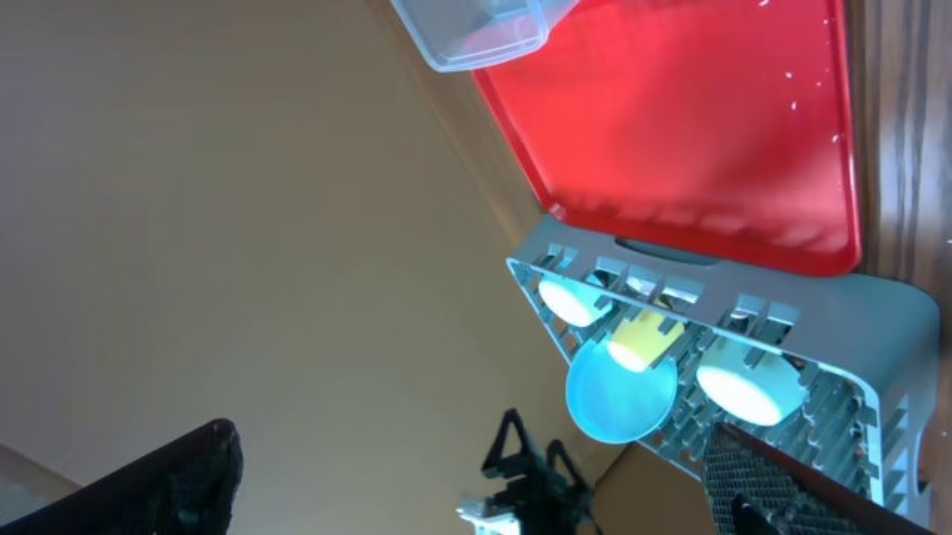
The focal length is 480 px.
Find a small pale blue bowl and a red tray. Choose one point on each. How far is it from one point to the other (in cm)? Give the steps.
Small pale blue bowl: at (619, 400), depth ≈ 73.9 cm
Red tray: at (673, 112), depth ≈ 45.3 cm
Difference in the image plane ≈ 35.4 cm
Depth difference = 73.9 − 45.3 = 28.6 cm
Distance = √(difference in the image plane² + depth difference²) = √(35.4² + 28.6²) = 45.5 cm
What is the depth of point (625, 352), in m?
0.64
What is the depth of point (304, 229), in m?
0.72
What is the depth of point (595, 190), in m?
0.63
